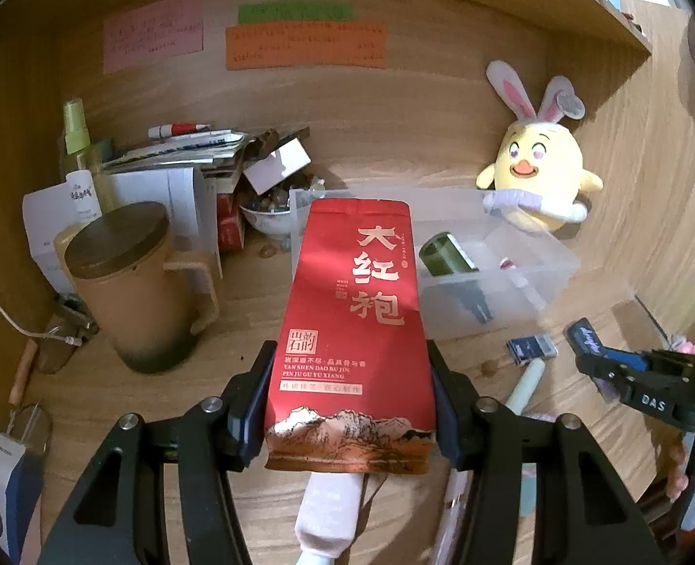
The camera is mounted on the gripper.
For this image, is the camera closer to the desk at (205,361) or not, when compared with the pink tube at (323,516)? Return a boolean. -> false
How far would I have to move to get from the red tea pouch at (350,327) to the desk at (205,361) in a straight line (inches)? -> Around 6.8 inches.
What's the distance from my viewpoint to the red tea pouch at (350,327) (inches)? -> Roughly 4.2 inches.
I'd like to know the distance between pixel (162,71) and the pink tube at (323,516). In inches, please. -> Roughly 18.3 inches.
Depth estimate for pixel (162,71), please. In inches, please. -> Roughly 9.8 inches from the viewpoint.
